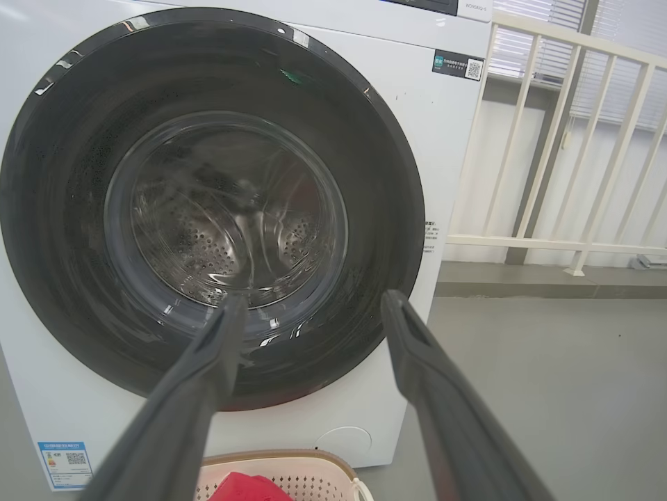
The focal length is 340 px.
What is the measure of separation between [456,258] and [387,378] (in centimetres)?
130.6

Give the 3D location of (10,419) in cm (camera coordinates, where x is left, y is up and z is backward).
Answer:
(66.9, -35.0, -63.7)

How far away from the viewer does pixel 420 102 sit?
41.6cm

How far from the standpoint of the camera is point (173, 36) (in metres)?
0.31

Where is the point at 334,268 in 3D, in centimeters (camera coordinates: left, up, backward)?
(-0.2, -2.7, -46.9)

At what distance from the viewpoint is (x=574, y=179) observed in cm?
151.9

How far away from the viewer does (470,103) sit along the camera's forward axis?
427 millimetres

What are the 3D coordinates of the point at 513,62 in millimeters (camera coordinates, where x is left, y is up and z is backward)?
(-724, 754, -1380)

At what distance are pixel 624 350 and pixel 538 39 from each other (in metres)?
1.21

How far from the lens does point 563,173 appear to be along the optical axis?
5.285 feet

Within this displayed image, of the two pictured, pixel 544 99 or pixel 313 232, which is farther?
pixel 544 99

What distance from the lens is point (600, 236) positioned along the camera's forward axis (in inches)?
66.21

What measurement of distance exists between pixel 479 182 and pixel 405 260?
4.290 feet

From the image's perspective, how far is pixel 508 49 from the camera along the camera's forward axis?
1.36 metres

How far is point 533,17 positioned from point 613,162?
72.3 cm

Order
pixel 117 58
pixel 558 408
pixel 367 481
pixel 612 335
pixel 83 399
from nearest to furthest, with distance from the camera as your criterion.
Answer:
pixel 117 58 < pixel 83 399 < pixel 367 481 < pixel 558 408 < pixel 612 335

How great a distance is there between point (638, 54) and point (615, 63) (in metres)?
0.09

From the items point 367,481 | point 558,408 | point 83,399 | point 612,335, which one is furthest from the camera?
point 612,335

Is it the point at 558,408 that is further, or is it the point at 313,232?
the point at 558,408

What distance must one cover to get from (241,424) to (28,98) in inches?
19.42

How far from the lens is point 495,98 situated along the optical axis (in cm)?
143.0

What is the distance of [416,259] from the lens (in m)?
0.43
